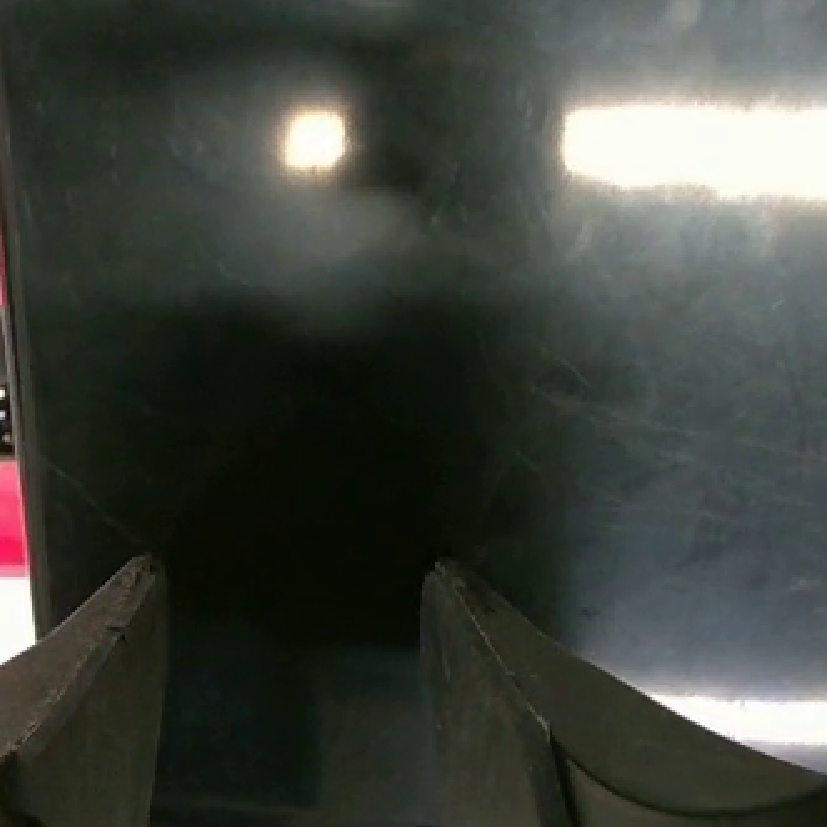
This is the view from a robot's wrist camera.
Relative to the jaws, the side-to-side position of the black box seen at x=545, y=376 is 4 cm right.
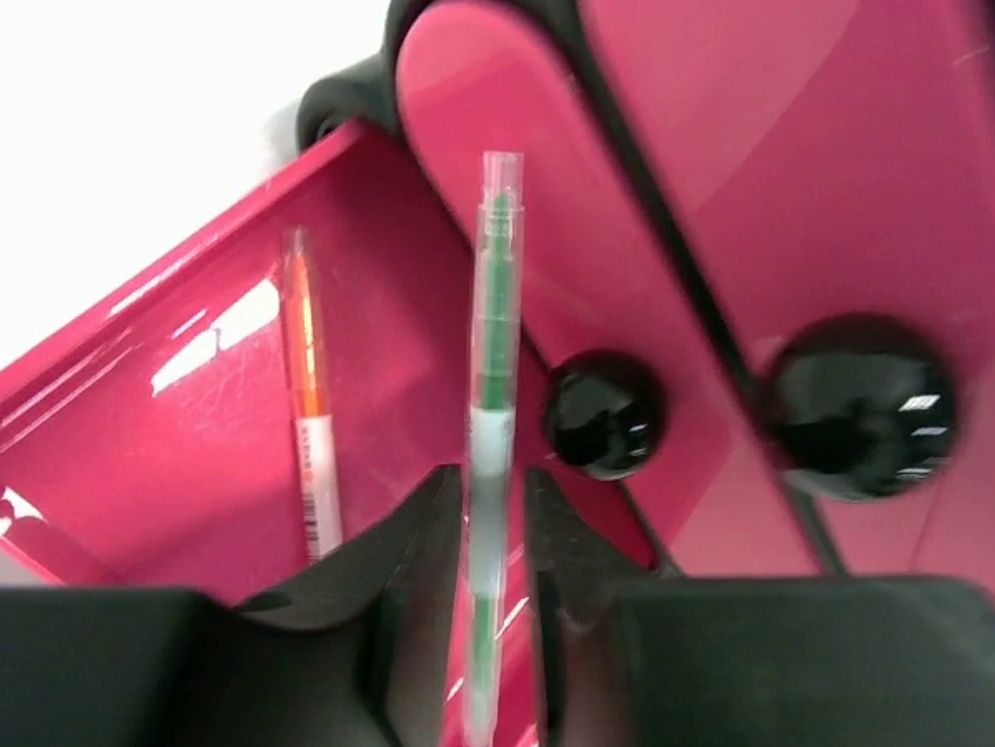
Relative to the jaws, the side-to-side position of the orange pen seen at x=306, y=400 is 5 cm left.
